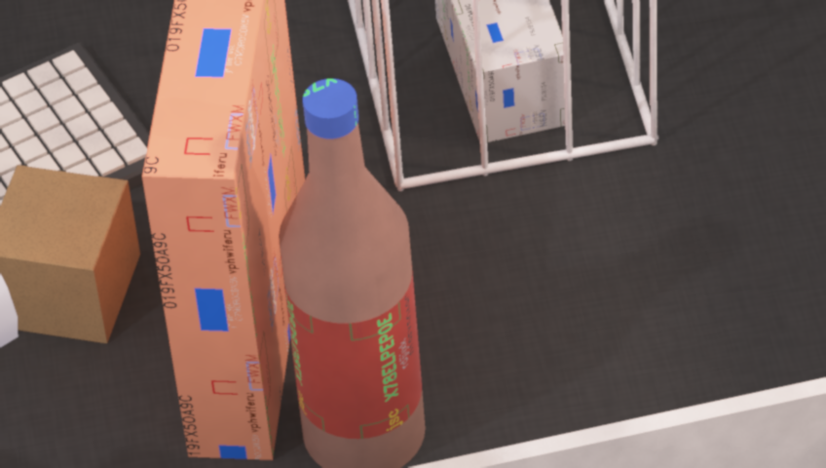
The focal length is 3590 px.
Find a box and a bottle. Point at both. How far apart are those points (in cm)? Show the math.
Box: pixel (225, 216), depth ≈ 204.5 cm
Bottle: pixel (350, 298), depth ≈ 207.4 cm
Offset across the image ≈ 8.5 cm
Depth offset = 207.4 - 204.5 = 2.9 cm
Straight-line distance = √(offset across the image² + depth offset²) = √(8.5² + 2.9²) = 9.0 cm
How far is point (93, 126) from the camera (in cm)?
238.7
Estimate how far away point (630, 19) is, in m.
2.449
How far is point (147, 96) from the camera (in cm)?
242.6
